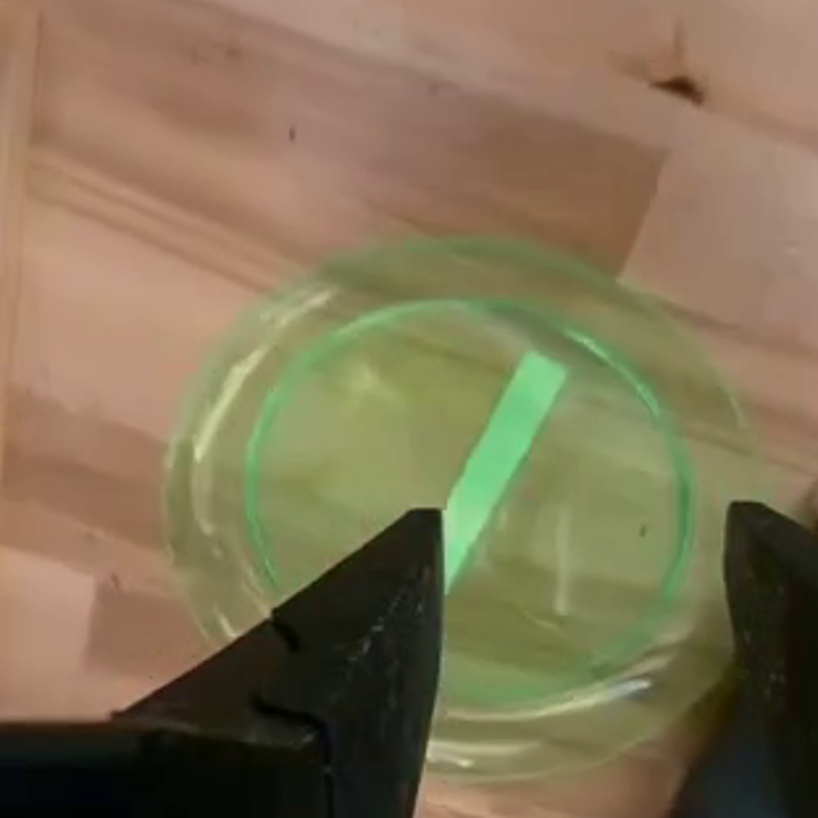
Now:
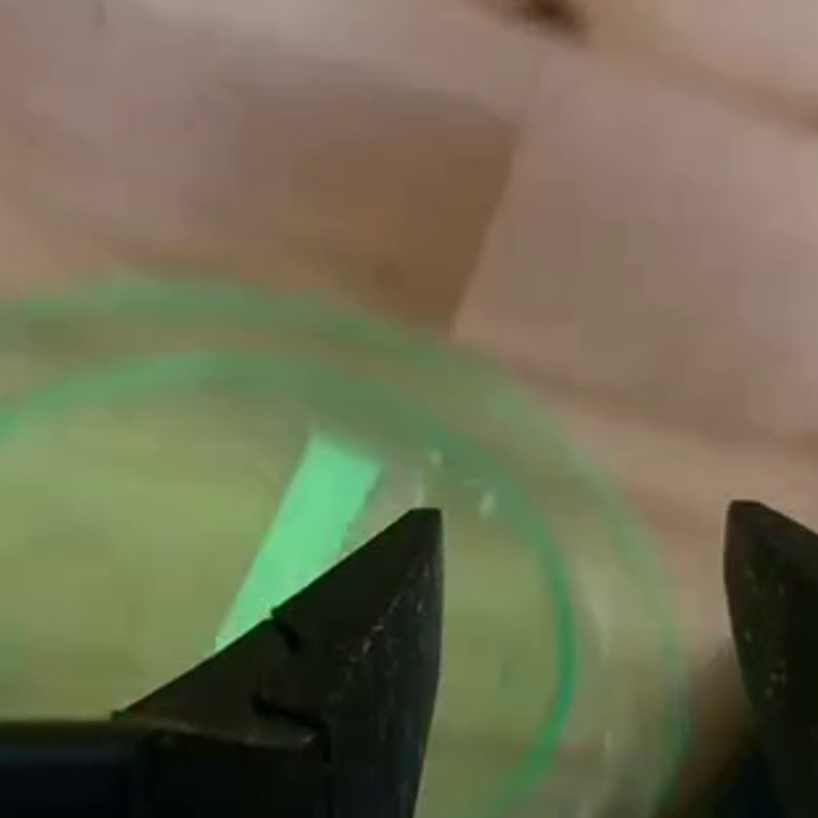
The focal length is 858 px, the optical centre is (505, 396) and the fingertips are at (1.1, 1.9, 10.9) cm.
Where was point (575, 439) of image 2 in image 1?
[696, 350]
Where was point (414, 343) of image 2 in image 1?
[596, 285]
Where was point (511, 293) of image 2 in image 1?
[658, 256]
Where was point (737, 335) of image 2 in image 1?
[797, 283]
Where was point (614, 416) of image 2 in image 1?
[722, 335]
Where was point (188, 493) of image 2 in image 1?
[441, 390]
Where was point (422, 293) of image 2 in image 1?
[603, 254]
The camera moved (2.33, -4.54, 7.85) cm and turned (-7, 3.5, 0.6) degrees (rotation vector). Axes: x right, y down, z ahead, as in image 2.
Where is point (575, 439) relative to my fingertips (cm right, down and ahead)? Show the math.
Same point in image 1: (696, 350)
Lens distortion: small
Without the rotation = (696, 350) rotated by (7, -3.5, -0.6) degrees = (643, 243)
Disparity in y = 243 - 439 = -196 px
Pixels from centre = 243 - 396 = -153 px
Depth = (focal length * move down - pixels from centre * move ahead) / disparity = (858 * (-4.54) - (-153) * 7.85) / (-196) = (-3895.32 - (-1201.05)) / (-196) = -2694.27 / (-196) = 13.7 cm
Right of the camera = (x - centre x) * depth / focal length = (575 - 505) * 13.7 / 858 = 1.1 cm
Down from the camera = (y - centre y) * depth / focal length = (439 - 396) * 13.7 / 858 = 0.7 cm
Offset = (right, down, depth) - fingertips = (1.1, 0.7, 13.7) - (1.1, 1.9, 10.9) = (0.0, -1.2, 2.8) cm
Between the fingers? no
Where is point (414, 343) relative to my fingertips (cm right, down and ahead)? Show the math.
Same point in image 1: (596, 285)
Lens distortion: small
Without the rotation = (596, 285) rotated by (7, -3.5, -0.6) degrees = (543, 176)
Disparity in y = 176 - 343 = -167 px
Pixels from centre = 176 - 396 = -220 px
Depth = (focal length * move down - pixels from centre * move ahead) / disparity = (858 * (-4.54) - (-220) * 7.85) / (-167) = (-3895.32 - (-1727)) / (-167) = -2168.32 / (-167) = 13.0 cm
Right of the camera = (x - centre x) * depth / focal length = (414 - 505) * 13.0 / 858 = -1.4 cm
Down from the camera = (y - centre y) * depth / focal length = (343 - 396) * 13.0 / 858 = -0.8 cm
Offset = (right, down, depth) - fingertips = (-1.4, -0.8, 13.0) - (1.1, 1.9, 10.9) = (-2.5, -2.7, 2.1) cm
Between the fingers? no
